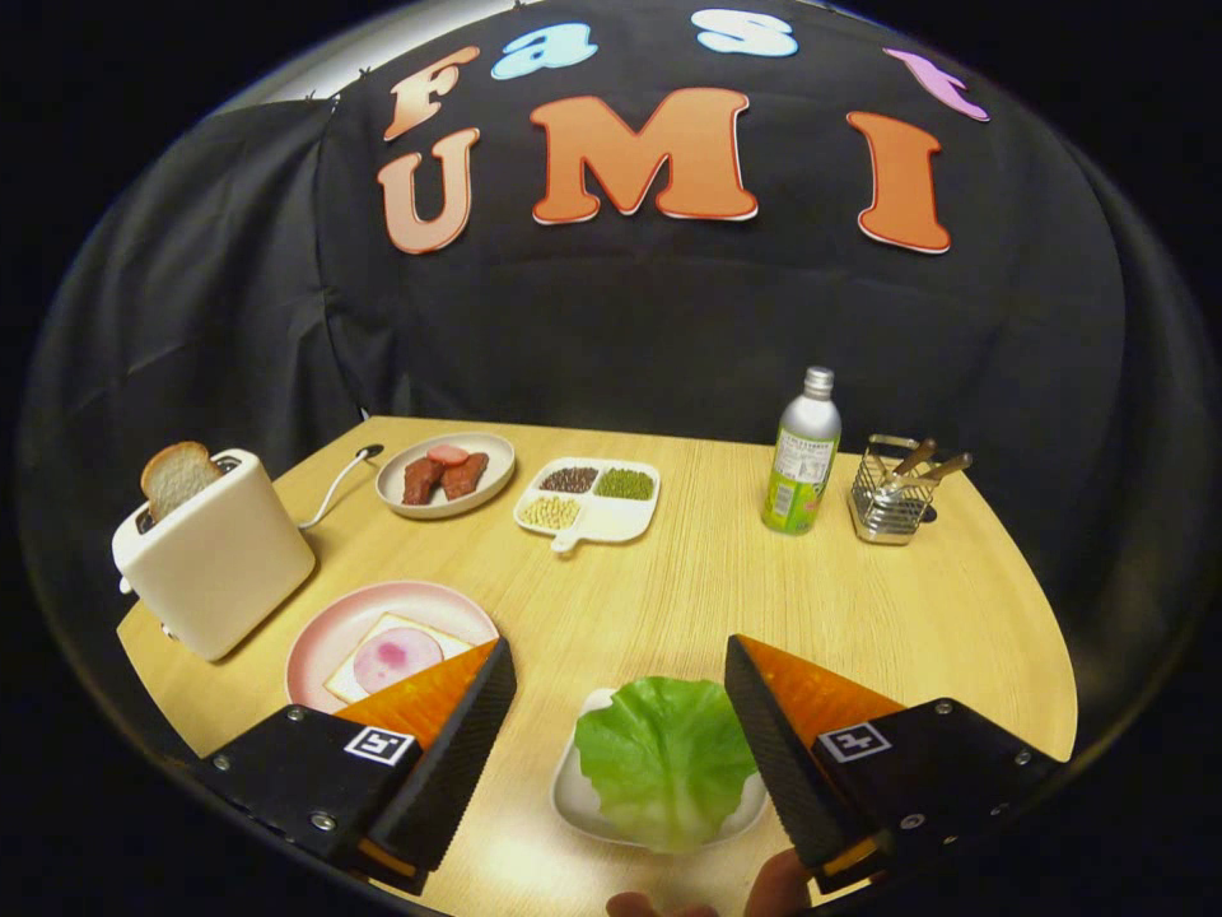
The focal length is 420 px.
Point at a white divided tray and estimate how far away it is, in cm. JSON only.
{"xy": [612, 516], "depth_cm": 47.0}
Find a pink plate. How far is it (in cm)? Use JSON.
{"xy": [358, 624], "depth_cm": 31.0}
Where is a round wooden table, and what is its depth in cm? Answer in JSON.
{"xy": [791, 599], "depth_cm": 35.5}
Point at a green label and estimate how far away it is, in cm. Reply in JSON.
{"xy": [803, 469], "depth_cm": 38.9}
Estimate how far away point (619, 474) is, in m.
0.549
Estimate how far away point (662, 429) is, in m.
0.777
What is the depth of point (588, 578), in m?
0.400
